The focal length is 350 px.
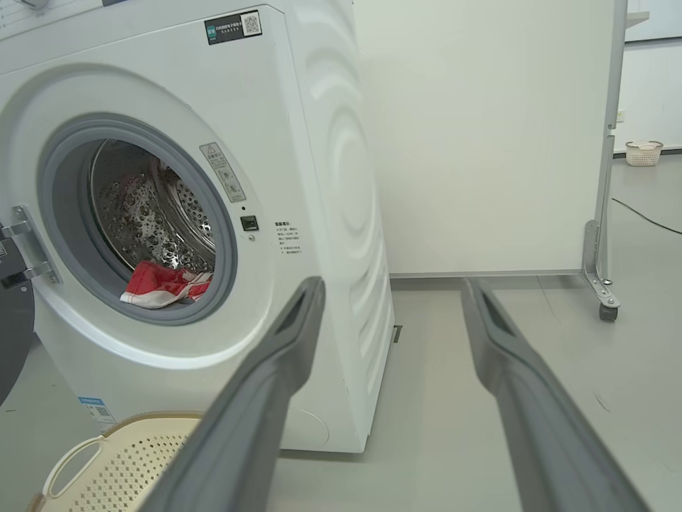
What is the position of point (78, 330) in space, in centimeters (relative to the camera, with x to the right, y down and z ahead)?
(-47.6, 13.6, 67.5)

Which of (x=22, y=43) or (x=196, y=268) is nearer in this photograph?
(x=22, y=43)

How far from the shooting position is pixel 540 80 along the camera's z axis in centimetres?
86.5

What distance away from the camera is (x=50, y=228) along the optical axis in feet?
2.03

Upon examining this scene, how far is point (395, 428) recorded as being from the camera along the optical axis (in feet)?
2.35

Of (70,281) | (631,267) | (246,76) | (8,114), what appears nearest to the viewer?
(246,76)

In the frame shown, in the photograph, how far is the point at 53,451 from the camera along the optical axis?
32.94 inches

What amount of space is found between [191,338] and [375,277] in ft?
1.29

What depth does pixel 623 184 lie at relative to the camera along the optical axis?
212.0 centimetres

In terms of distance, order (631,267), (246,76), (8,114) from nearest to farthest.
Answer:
(246,76), (8,114), (631,267)

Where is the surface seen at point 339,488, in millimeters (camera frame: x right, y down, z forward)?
(-5, 425, 618)

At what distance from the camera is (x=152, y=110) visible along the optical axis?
48.5 centimetres

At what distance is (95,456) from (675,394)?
1135mm

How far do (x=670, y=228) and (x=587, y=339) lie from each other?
1.04 metres

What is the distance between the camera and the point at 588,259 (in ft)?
3.36

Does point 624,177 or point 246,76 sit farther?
point 624,177

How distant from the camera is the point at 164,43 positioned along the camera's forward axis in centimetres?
43.5

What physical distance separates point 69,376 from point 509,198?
1.15m

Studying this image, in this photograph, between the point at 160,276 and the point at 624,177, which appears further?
the point at 624,177

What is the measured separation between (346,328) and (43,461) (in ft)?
2.63

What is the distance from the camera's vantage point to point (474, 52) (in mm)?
884

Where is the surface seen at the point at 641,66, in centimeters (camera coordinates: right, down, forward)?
(217.7, -138.8, 237.7)

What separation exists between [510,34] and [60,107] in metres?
0.92
